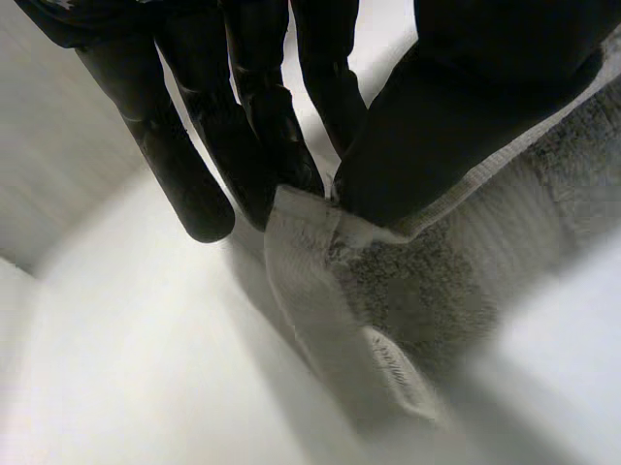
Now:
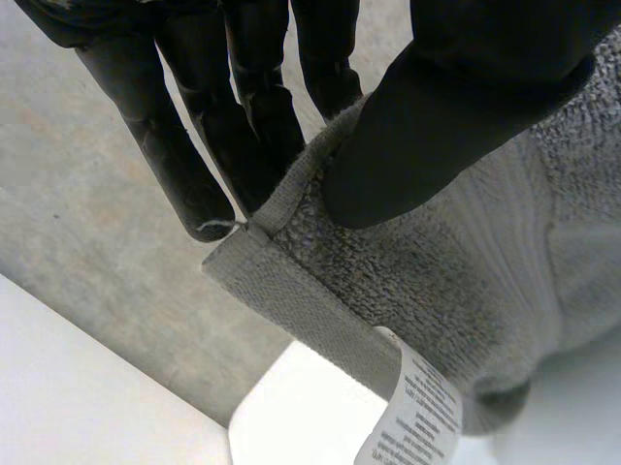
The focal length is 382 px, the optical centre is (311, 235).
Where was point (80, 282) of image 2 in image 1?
out of view
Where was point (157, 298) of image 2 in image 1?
out of view
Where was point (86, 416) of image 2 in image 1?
out of view
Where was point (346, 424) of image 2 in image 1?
[162, 263]
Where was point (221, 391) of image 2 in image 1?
[36, 237]
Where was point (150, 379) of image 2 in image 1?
out of view
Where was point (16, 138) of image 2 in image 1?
out of view
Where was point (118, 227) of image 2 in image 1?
out of view
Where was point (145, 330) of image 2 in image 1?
out of view
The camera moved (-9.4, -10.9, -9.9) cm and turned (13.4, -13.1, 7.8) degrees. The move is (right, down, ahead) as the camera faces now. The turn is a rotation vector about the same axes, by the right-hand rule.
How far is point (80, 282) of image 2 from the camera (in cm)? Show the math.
Same point in image 1: out of view, so can't triangulate
Depth ~ 64.5 cm
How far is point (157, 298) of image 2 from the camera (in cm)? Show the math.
Same point in image 1: out of view, so can't triangulate
Depth ~ 68.6 cm
